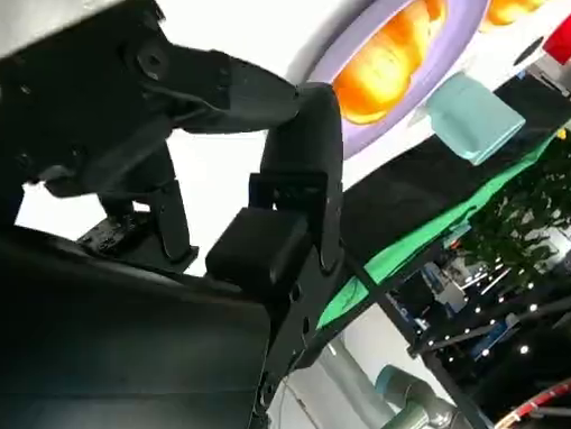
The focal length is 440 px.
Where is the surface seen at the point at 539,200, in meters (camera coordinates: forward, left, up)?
(3.833, -2.204, 0.124)

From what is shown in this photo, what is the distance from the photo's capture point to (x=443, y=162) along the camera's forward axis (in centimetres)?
101.5

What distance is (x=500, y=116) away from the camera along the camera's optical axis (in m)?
0.509

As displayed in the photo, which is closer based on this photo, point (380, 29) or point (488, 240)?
point (380, 29)

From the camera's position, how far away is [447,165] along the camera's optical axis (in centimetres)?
101.3

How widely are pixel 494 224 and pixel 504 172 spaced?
3.400m

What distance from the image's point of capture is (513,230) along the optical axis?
4.046 m

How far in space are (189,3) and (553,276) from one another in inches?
221.45

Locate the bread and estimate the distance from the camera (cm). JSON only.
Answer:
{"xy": [390, 51], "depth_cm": 27.3}

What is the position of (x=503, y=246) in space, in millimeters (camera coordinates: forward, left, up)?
(4141, -2035, -298)

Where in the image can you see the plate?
(447,27)

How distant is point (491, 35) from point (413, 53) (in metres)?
0.292

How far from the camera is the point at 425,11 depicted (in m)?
0.275

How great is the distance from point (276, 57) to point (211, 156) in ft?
0.278

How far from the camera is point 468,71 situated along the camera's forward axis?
559 millimetres

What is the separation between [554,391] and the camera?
15.808ft

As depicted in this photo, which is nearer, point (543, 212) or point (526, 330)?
point (543, 212)

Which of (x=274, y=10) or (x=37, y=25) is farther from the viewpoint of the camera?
(x=274, y=10)

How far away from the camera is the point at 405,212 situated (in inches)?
38.89
